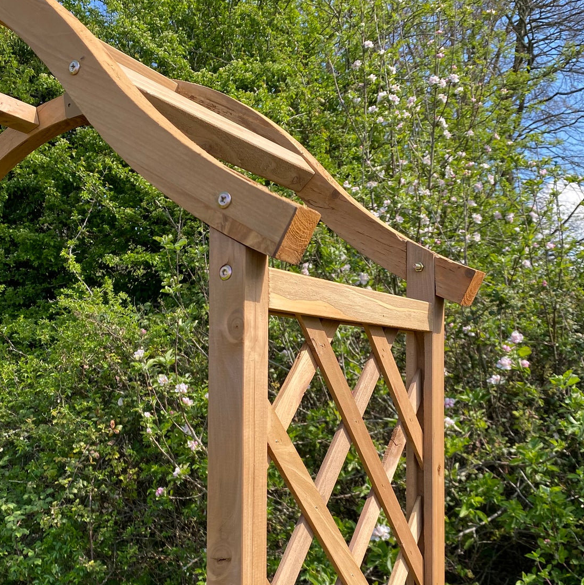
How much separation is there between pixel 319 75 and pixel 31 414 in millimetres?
3306

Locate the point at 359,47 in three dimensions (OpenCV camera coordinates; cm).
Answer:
(52, -186, 511)

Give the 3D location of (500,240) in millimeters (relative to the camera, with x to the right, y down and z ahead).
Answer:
(1108, -276, 3633)

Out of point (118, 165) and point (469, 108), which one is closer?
point (469, 108)

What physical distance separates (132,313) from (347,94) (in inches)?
75.2

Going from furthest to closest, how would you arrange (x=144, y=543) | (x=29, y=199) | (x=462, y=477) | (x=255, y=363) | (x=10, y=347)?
(x=29, y=199)
(x=10, y=347)
(x=144, y=543)
(x=462, y=477)
(x=255, y=363)

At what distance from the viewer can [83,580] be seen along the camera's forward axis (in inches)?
141

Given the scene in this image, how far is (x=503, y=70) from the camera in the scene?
617cm

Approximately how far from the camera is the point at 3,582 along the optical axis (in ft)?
13.0

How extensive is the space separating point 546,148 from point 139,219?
5.34 meters

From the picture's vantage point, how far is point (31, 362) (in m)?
4.44

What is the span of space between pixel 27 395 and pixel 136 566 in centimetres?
142

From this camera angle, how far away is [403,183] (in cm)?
343

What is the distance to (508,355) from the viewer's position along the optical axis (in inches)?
116

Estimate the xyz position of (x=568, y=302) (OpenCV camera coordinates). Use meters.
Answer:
(1.29, 0.05, 3.20)

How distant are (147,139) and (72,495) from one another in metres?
3.08

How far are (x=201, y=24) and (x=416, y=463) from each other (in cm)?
494

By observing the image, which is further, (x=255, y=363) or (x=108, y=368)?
(x=108, y=368)

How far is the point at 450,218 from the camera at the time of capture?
3.64 meters

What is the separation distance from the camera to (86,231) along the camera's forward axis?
570cm

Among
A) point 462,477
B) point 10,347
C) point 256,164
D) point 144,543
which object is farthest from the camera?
point 10,347

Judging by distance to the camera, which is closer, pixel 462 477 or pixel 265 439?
pixel 265 439

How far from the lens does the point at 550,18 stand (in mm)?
8683
